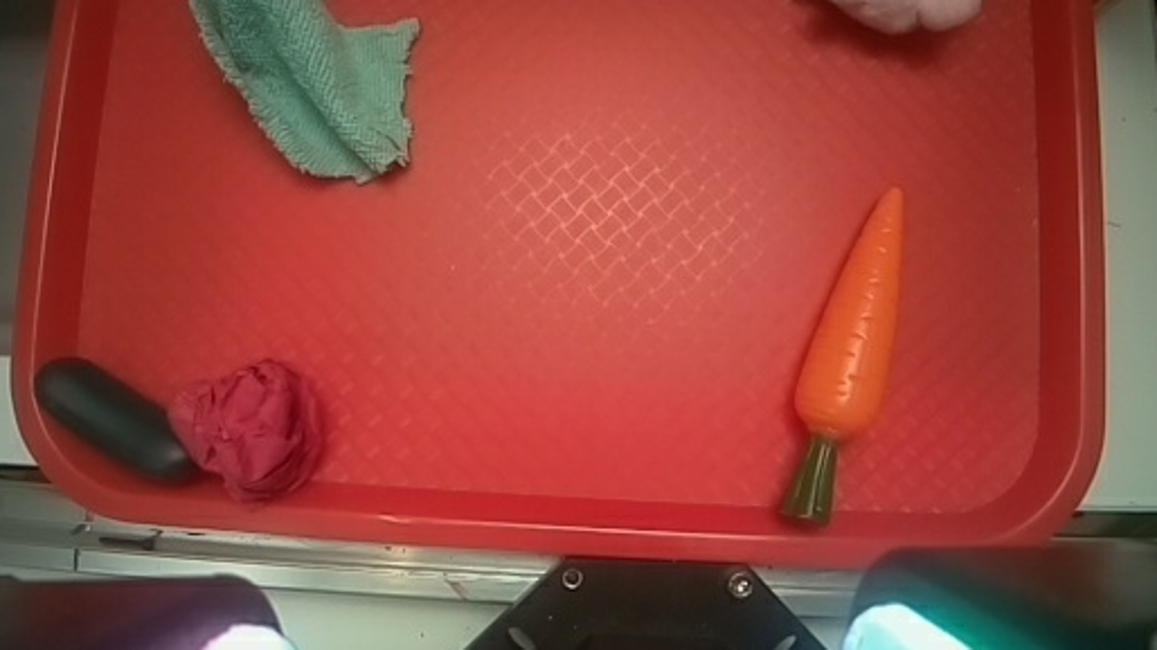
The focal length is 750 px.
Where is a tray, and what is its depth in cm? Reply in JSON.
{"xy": [543, 516], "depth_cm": 27.2}
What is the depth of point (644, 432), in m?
0.285
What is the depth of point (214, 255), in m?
0.295
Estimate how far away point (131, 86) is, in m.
0.302
